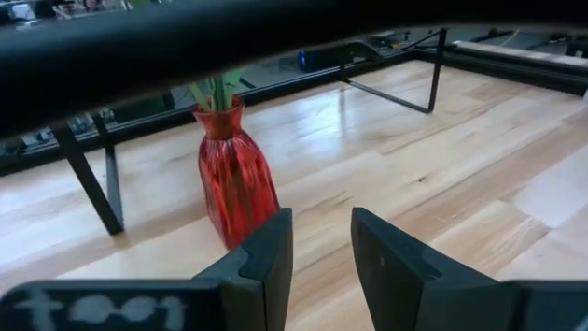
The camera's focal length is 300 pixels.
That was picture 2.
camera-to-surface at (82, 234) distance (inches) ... 10.8
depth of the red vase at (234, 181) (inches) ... 8.7
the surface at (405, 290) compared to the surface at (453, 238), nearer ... surface at (405, 290)
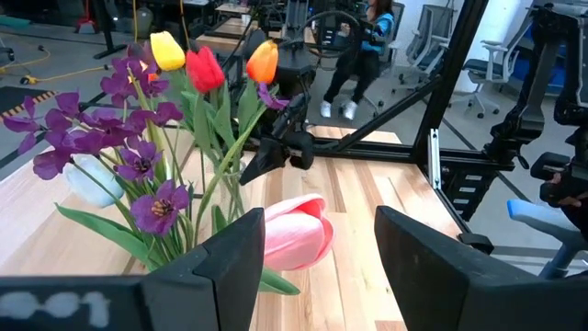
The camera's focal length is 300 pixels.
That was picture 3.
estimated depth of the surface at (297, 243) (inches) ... 5.5
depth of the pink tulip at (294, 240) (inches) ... 5.5
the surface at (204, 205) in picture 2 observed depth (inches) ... 11.7
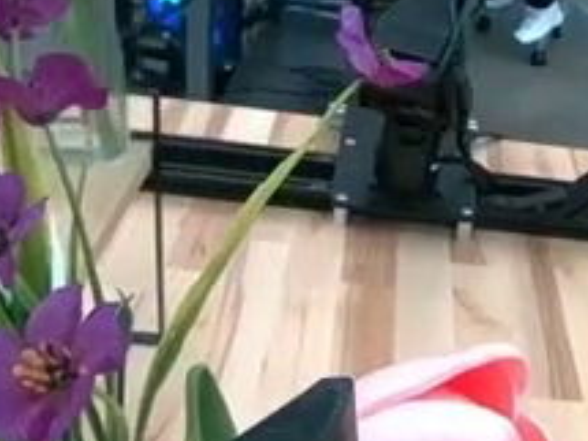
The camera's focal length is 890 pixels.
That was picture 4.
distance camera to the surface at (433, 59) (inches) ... 26.8
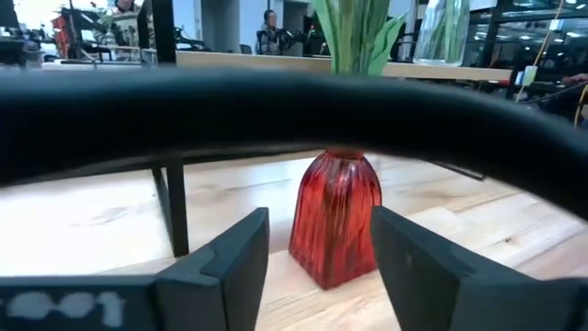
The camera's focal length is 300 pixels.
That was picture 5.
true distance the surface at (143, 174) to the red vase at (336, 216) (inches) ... 11.1
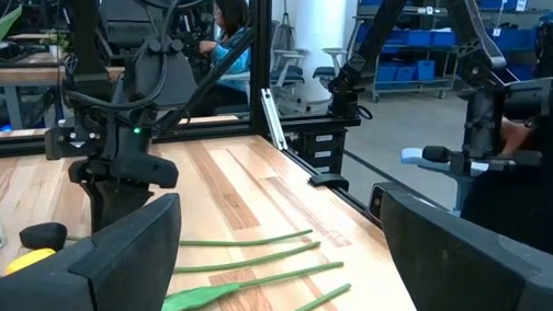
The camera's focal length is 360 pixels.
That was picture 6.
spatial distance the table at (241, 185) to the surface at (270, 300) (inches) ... 10.4
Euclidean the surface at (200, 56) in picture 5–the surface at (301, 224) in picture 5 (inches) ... 5.3
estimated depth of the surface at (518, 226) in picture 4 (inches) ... 31.1
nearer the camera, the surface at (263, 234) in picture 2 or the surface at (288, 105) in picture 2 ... surface at (263, 234) in picture 2
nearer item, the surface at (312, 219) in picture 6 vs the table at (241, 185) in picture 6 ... surface at (312, 219) in picture 6
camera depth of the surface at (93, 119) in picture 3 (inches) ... 8.0
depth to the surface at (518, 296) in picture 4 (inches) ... 27.7
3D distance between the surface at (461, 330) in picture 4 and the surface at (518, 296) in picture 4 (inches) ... 2.8
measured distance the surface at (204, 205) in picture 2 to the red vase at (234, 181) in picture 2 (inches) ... 3.6
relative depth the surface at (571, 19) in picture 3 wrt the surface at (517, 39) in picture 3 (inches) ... -115.9
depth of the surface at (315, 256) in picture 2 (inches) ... 9.1
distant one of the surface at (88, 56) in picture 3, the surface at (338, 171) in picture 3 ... surface at (88, 56) in picture 3
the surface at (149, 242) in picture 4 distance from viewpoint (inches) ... 29.1
